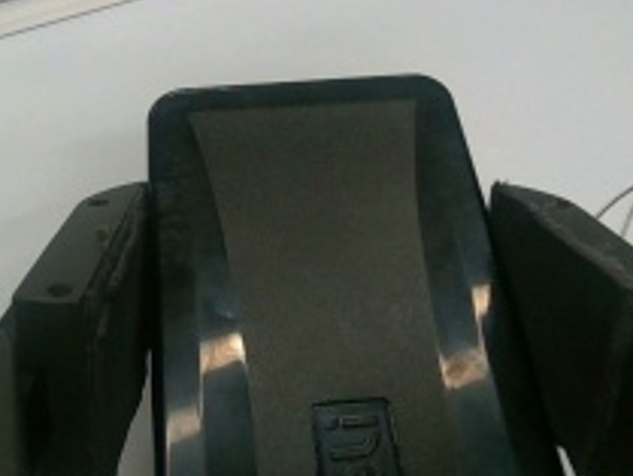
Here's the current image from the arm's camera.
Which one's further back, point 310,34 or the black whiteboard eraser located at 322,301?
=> Point 310,34.
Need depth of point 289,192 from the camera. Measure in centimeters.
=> Roughly 8.9 cm.
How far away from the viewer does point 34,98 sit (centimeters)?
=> Roughly 14.1 cm.
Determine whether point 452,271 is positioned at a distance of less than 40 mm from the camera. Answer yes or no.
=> No.
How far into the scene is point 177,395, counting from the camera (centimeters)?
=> Roughly 7.5 cm.
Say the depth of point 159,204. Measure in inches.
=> Roughly 3.4 in.
